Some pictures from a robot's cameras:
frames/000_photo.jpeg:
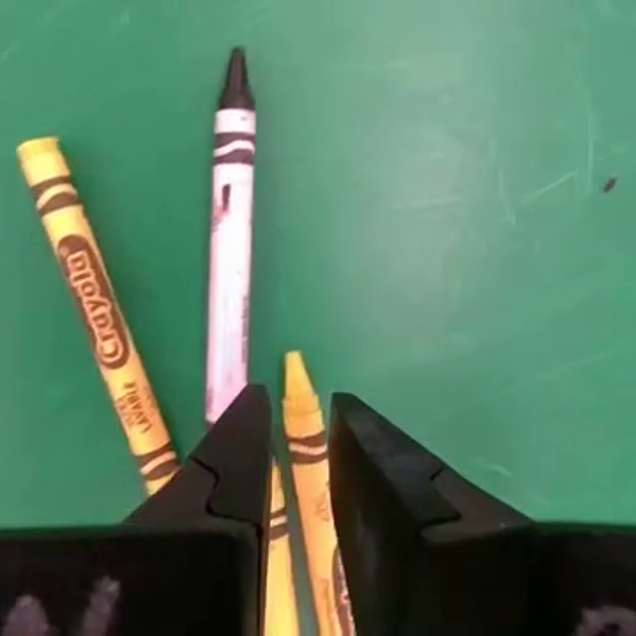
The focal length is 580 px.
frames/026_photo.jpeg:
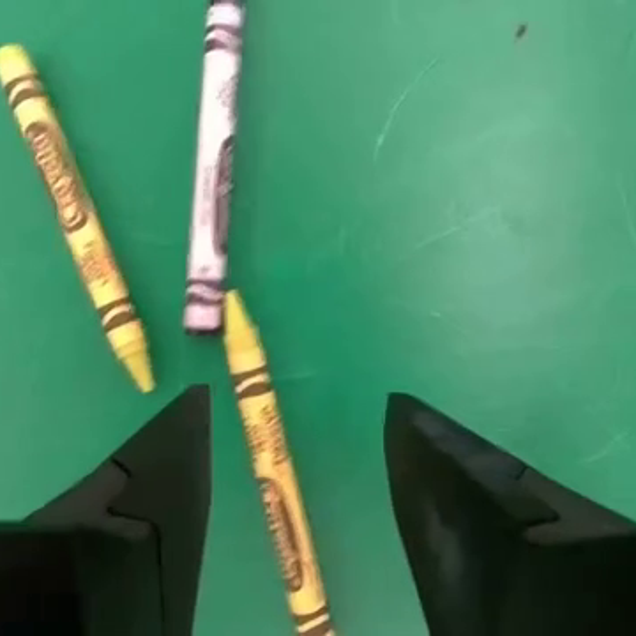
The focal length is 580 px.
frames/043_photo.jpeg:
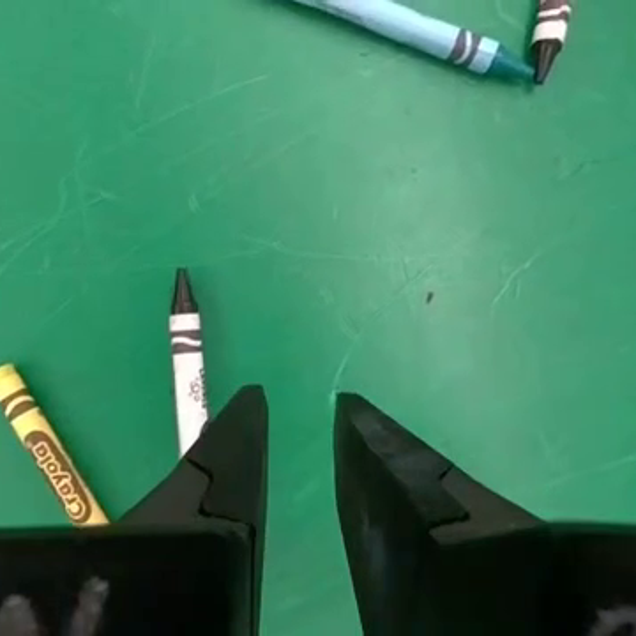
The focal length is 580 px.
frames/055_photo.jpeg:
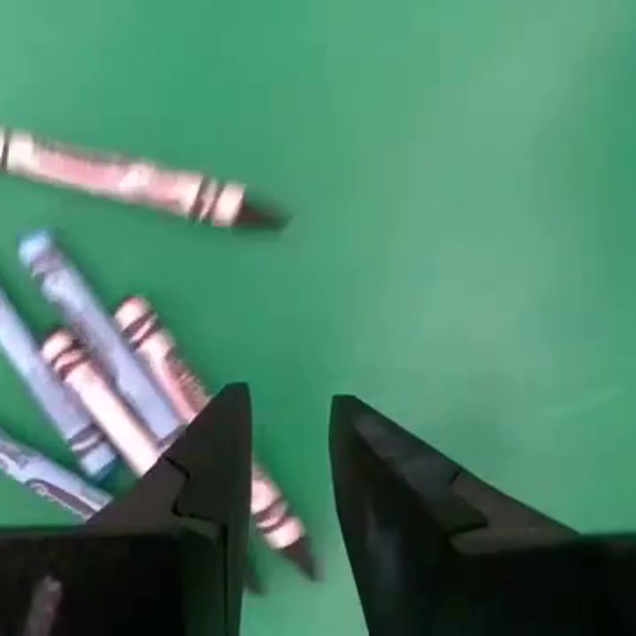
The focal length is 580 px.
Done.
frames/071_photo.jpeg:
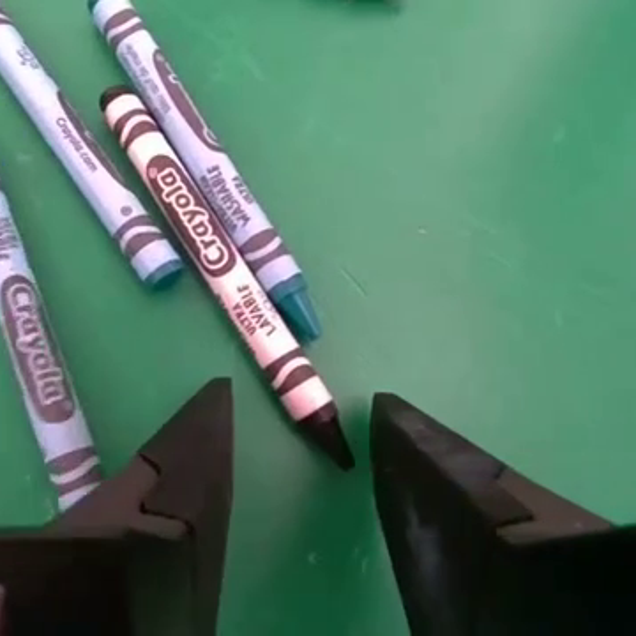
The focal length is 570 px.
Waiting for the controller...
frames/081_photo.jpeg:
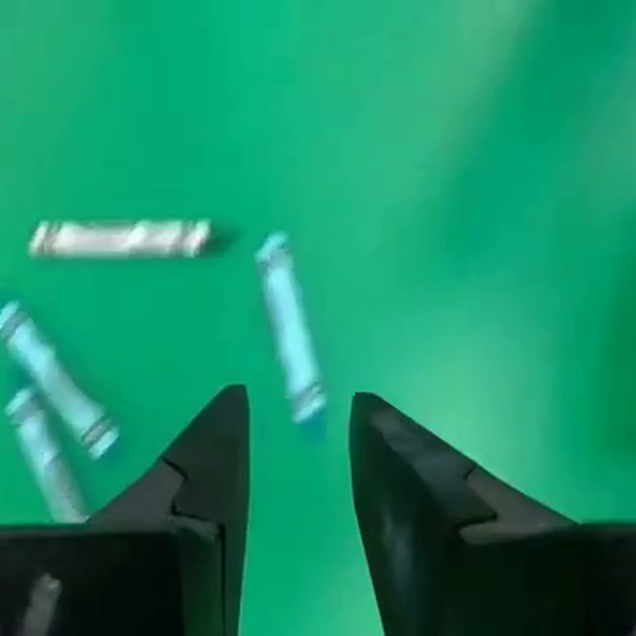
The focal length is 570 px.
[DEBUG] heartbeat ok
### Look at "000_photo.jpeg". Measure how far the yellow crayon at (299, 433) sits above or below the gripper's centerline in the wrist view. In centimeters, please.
down by 1.4

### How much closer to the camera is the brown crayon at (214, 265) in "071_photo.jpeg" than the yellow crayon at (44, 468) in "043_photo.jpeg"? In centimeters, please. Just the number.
4.9

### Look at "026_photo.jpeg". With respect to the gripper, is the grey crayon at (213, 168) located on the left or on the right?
left

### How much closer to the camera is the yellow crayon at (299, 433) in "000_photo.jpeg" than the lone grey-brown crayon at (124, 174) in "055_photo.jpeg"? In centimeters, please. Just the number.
3.0

